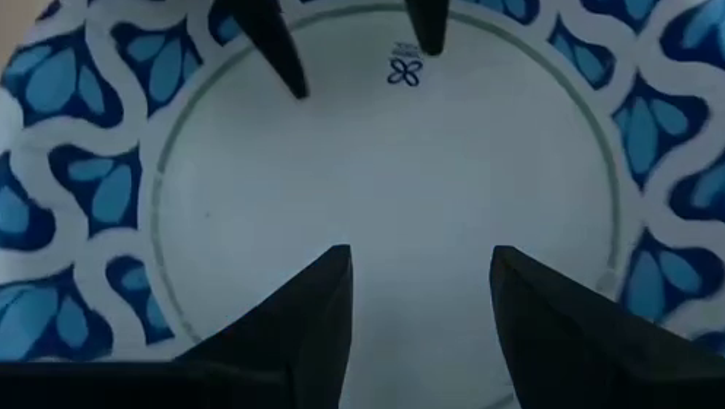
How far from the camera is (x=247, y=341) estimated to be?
6.5cm

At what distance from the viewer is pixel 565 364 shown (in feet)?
0.237

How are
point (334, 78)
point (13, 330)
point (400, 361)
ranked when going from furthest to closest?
point (334, 78), point (400, 361), point (13, 330)

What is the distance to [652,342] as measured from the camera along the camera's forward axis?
0.206 feet

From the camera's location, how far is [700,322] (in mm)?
98

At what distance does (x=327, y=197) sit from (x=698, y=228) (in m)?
0.095

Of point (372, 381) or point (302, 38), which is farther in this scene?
point (302, 38)

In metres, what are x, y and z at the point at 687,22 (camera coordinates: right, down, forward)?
(0.082, -0.046, 0.114)

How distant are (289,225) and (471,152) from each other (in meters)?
0.059

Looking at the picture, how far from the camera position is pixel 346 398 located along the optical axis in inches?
4.68

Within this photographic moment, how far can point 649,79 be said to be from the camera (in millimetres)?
127

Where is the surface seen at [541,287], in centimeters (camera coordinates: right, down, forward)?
(3.1, 1.4, 8.3)

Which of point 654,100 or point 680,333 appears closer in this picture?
point 680,333

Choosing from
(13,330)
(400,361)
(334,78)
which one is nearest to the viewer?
(13,330)

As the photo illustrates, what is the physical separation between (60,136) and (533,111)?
132 millimetres

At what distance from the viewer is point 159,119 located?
0.140 meters

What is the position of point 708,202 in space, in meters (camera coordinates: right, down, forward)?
(0.081, 0.000, 0.108)

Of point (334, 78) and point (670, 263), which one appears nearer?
point (670, 263)

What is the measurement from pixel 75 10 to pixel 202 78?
38mm

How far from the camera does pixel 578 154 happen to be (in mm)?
138

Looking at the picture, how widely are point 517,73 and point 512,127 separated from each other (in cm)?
2.0

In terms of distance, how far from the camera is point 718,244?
10.2cm

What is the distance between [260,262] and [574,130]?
101mm
